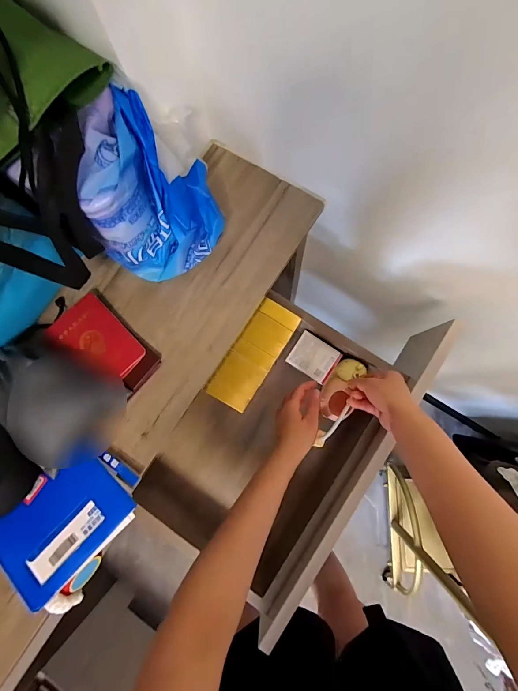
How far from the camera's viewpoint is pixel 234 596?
0.34 metres

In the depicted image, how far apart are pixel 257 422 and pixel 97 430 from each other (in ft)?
0.92

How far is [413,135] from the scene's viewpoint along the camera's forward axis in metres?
0.46

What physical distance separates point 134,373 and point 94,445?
4.44 inches

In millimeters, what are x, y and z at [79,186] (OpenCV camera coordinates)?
(-174, -154, 311)

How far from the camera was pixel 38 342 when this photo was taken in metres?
0.46

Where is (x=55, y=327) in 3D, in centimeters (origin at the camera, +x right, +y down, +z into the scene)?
(-30.1, -2.7, 47.5)

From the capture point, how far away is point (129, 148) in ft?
1.10

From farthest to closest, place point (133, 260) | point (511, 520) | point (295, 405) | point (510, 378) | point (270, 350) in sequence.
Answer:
point (510, 378) → point (270, 350) → point (295, 405) → point (133, 260) → point (511, 520)

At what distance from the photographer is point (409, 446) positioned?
0.37m

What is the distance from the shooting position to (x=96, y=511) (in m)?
0.43

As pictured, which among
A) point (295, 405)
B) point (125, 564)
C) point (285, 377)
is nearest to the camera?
point (295, 405)

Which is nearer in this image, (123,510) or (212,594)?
(212,594)

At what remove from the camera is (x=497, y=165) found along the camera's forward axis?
0.44m

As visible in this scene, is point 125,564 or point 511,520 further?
point 125,564

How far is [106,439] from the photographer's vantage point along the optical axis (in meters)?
0.46

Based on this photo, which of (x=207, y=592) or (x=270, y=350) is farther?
(x=270, y=350)

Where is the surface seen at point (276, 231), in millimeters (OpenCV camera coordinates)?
(27, -176, 496)

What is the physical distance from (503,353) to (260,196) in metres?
0.60

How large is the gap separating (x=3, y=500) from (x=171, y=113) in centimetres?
52.6

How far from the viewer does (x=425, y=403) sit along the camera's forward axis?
1135 mm

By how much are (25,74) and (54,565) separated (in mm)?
547

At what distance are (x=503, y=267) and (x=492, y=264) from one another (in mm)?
19
